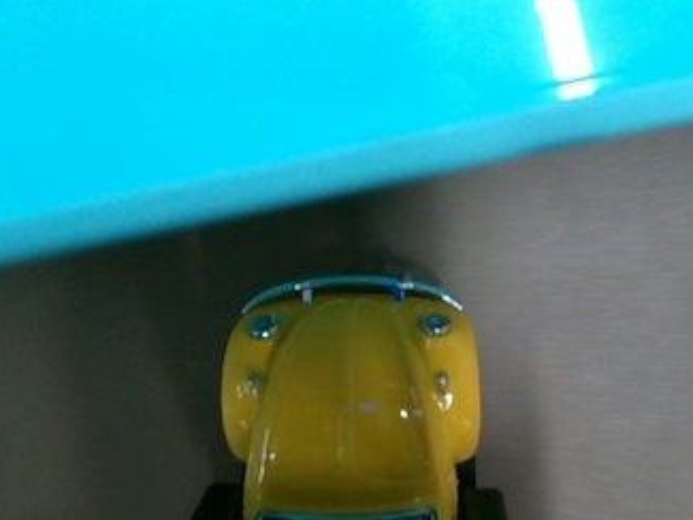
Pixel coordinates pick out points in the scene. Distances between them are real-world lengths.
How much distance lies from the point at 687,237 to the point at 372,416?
3.13 inches

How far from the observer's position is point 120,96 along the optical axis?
17.0 centimetres

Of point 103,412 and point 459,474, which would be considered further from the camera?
point 103,412

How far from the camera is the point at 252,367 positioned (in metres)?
0.154

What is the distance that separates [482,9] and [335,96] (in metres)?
0.035

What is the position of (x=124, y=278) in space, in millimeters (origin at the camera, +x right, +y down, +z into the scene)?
(-46, 4, 175)

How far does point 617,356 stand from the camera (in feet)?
0.565

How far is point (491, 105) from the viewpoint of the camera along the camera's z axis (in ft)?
0.539

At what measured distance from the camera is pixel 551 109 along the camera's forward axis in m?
0.139

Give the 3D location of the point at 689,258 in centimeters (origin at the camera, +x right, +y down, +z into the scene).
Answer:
(7.2, 0.0, 16.9)

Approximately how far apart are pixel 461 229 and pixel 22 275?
0.302 feet

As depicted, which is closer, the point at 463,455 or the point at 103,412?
the point at 463,455

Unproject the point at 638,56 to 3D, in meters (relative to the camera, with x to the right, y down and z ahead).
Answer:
(0.059, -0.041, 0.162)

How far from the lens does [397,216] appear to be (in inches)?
6.73

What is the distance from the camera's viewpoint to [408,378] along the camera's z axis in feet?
0.471

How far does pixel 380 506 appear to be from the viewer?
135mm

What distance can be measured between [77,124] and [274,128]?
0.132ft

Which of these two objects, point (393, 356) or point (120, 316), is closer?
point (393, 356)

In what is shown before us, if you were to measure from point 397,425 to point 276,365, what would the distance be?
2.4 centimetres

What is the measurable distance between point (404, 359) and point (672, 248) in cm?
6.6

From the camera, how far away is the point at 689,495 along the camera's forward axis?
0.570 ft
